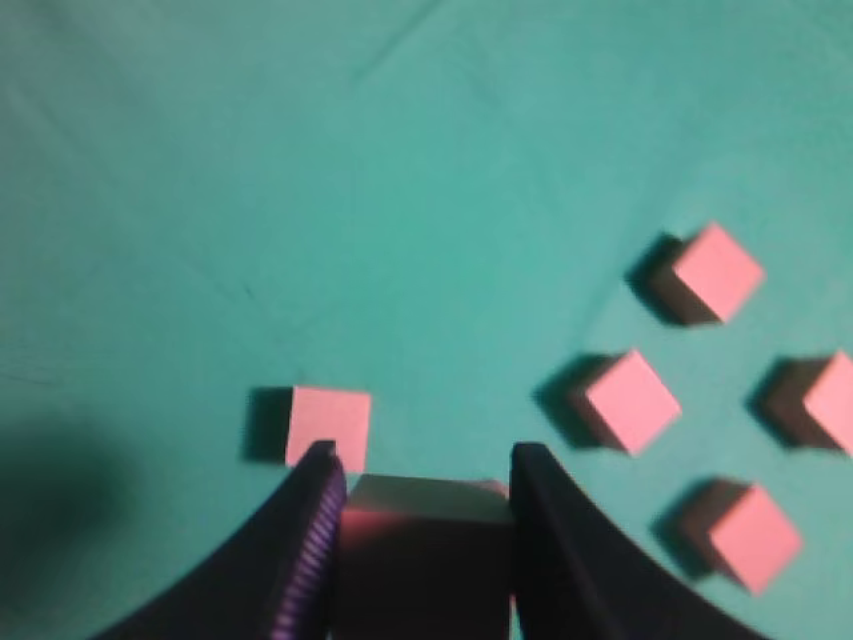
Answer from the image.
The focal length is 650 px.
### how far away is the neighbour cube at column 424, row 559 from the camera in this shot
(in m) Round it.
0.10 m

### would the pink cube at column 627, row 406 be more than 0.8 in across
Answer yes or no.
yes

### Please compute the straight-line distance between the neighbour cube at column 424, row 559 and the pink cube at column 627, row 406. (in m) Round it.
0.19 m

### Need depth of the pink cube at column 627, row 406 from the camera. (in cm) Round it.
27 cm

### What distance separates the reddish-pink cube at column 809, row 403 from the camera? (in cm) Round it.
29 cm

